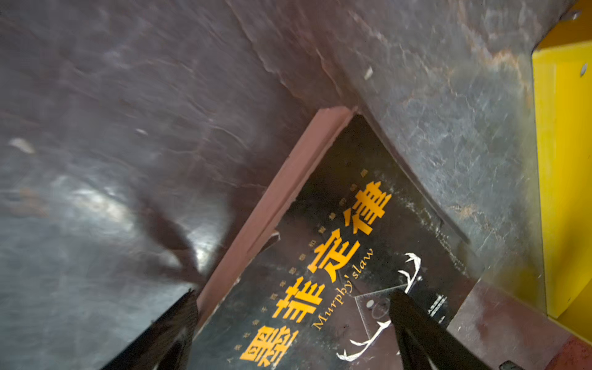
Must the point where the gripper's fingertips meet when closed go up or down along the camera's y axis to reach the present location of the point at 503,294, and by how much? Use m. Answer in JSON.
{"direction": "down", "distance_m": 0.088}

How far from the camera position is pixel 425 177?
0.496 feet

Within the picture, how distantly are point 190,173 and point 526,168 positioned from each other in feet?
0.973

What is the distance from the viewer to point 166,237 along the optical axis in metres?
0.094

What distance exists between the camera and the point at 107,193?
8.1cm

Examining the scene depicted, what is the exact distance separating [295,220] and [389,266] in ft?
0.252

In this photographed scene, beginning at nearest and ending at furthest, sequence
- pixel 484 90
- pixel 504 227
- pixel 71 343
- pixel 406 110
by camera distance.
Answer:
1. pixel 71 343
2. pixel 406 110
3. pixel 484 90
4. pixel 504 227

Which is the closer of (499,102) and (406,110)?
(406,110)

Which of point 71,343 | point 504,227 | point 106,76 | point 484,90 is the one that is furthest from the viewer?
point 504,227

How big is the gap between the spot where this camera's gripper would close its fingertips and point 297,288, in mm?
11

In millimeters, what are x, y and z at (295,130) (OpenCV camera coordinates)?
(1, -25, 104)

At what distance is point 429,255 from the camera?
0.146 meters

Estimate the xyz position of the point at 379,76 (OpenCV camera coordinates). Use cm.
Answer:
(4.7, -5.5, 11.3)

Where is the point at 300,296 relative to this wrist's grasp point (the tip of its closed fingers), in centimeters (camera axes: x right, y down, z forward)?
(0.3, 0.5, 1.3)

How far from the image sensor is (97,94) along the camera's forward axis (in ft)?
0.236

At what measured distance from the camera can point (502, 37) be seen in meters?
0.141

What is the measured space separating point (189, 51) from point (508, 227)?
1.062 feet

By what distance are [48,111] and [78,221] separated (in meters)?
0.038

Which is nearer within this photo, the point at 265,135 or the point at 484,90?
the point at 265,135

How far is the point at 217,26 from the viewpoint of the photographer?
7.9cm

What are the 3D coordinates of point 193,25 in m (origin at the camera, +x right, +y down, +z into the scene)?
(-0.037, -0.055, 0.077)

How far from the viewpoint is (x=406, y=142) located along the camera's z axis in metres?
0.135

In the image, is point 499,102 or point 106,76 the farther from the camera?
point 499,102

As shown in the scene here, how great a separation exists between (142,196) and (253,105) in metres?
0.059

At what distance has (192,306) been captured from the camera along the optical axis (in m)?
0.091

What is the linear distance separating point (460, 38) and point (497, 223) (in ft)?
0.600

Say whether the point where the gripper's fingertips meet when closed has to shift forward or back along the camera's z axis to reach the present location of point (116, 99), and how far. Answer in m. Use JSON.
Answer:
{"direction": "back", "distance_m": 0.021}
